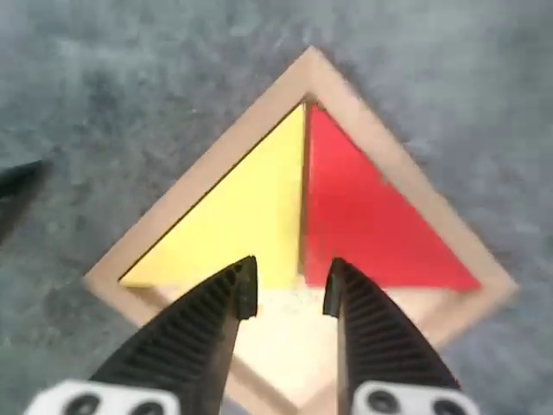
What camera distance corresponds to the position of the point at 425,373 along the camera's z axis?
0.082 meters

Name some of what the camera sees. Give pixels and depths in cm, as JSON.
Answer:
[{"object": "red triangle", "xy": [363, 225], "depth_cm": 14.0}, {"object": "square wooden tray", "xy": [406, 169], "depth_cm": 13.4}, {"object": "yellow triangle", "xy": [234, 217], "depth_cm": 14.3}]

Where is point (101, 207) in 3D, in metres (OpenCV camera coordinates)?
(-0.069, 0.000, 0.148)

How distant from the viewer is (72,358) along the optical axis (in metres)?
0.173

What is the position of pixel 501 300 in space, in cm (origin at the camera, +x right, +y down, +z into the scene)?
(8.8, 3.8, 15.9)

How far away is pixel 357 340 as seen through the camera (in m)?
0.091

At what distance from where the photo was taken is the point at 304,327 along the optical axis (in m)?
0.163

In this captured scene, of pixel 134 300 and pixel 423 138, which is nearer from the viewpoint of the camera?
pixel 423 138

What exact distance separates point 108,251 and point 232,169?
0.062 metres

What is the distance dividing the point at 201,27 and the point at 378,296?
0.099 metres

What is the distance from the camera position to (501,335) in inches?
6.49

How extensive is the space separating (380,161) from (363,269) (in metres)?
0.042

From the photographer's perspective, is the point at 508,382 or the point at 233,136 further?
the point at 508,382

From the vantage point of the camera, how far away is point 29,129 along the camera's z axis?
138 mm

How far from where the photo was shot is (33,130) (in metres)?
0.138

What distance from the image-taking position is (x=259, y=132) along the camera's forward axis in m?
0.132

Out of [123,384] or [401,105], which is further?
[401,105]

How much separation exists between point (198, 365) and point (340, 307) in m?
0.043
